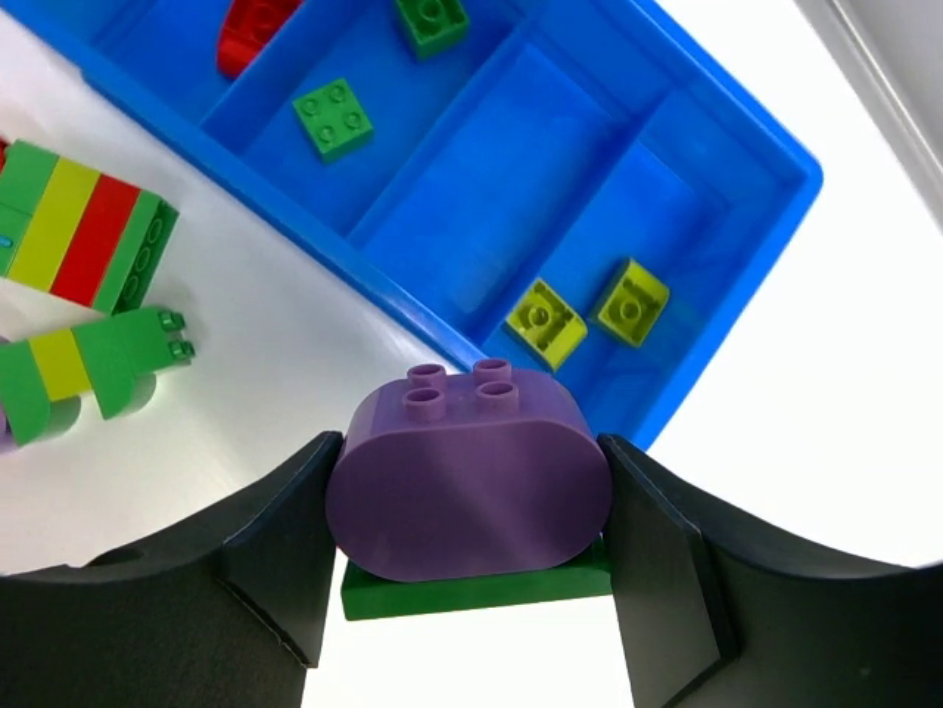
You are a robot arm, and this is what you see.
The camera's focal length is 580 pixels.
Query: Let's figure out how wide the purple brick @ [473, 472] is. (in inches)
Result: 2.2 inches
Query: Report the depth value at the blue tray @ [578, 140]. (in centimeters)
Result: 35.5 centimeters
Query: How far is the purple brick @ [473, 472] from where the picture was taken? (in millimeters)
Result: 119 millimeters
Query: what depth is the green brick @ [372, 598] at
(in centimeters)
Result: 12.8 centimeters
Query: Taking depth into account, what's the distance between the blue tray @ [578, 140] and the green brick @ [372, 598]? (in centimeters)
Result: 30.6 centimeters
